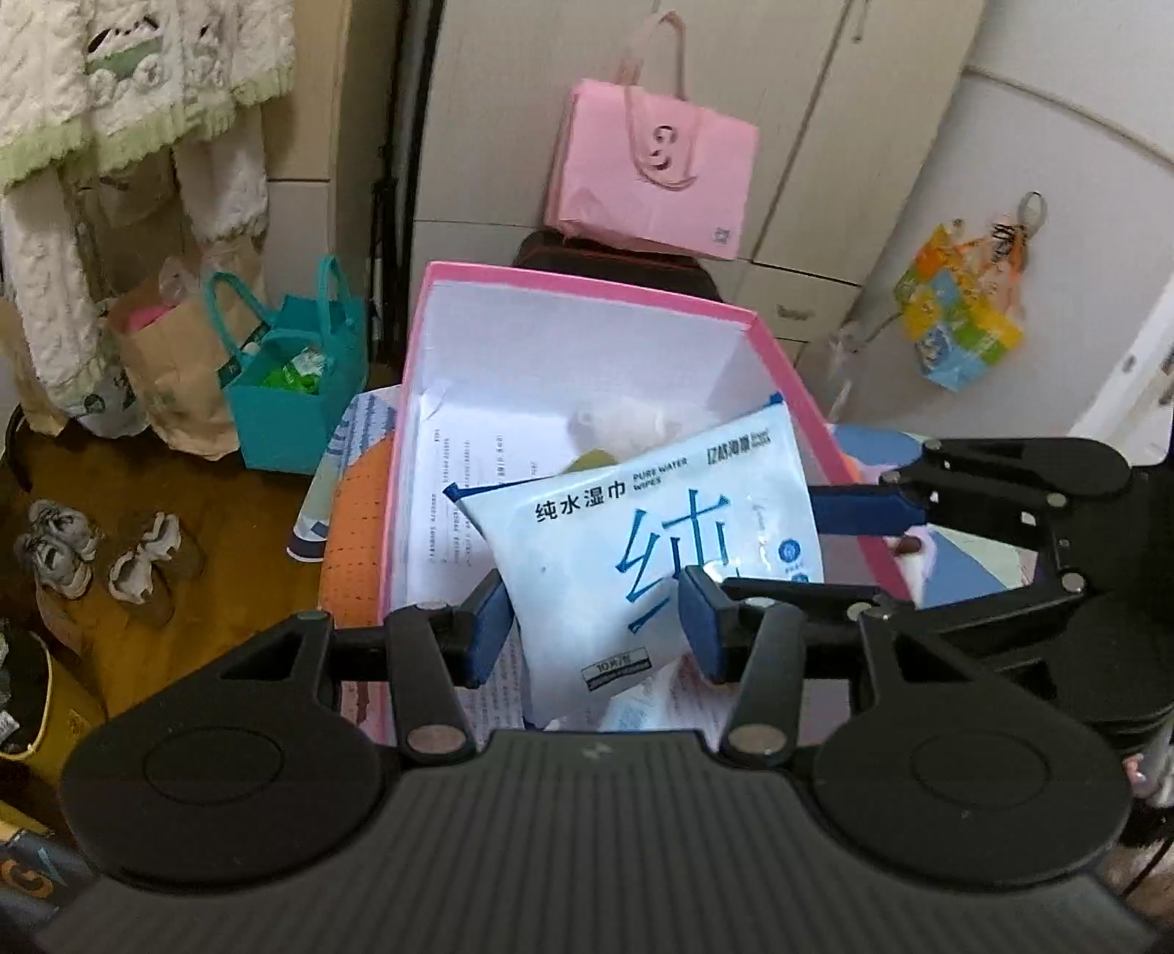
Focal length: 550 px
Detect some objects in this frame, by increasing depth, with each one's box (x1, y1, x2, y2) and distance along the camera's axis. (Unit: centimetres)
1. brown paper bag: [109, 237, 265, 459]; 69.9 cm
2. white quilted clothing: [172, 106, 267, 244]; 73.2 cm
3. colorful plastic bag: [205, 256, 368, 475]; 77.7 cm
4. pink tote bag: [545, 10, 758, 260]; 79.1 cm
5. colorful plastic bag: [894, 193, 1046, 391]; 80.2 cm

